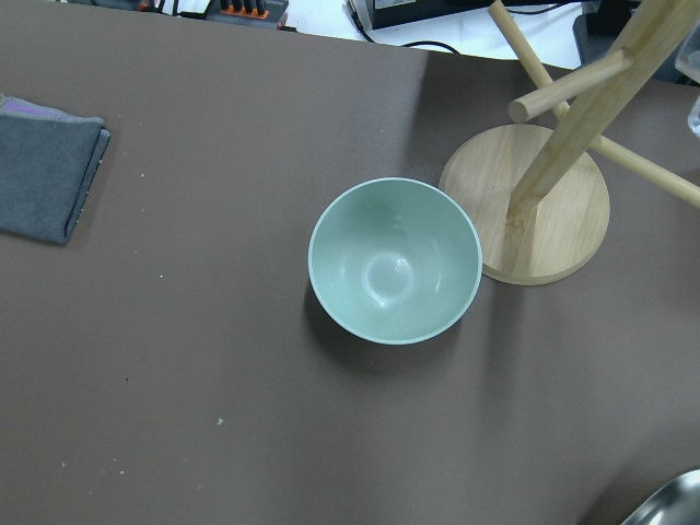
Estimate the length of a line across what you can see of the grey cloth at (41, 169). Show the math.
Real size ≈ 13.0 cm
Edge pixels: (26, 236), (56, 109)
Apparent size = √((56 − 26)² + (236 − 109)²) = 130 px
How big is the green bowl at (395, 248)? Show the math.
Real size ≈ 13.4 cm
Edge pixels: (308, 261), (481, 261)
Apparent size = 481 − 308 = 173 px
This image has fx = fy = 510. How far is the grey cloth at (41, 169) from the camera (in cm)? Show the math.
Depth = focal length × real size ÷ apparent size = 510 × 13.0 ÷ 130 = 51.0 cm
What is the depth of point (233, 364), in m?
0.433
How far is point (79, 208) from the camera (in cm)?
47.2
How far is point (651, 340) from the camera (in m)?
0.425
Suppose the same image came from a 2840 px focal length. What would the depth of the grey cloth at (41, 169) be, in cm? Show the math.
Depth = focal length × real size ÷ apparent size = 2840 × 13.0 ÷ 130 = 284.0 cm
